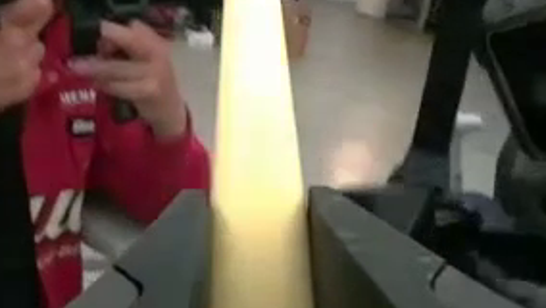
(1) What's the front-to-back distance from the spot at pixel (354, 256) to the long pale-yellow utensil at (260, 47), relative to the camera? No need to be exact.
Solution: My estimate is 2 inches.
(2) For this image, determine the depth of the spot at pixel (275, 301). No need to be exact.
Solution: About 4 inches from the camera.
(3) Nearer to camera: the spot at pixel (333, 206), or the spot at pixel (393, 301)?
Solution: The spot at pixel (393, 301) is nearer the lens.
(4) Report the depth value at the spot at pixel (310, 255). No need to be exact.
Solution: Depth: 4 inches.
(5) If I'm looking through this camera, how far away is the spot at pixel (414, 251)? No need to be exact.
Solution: The camera is 3 inches from the spot at pixel (414, 251).
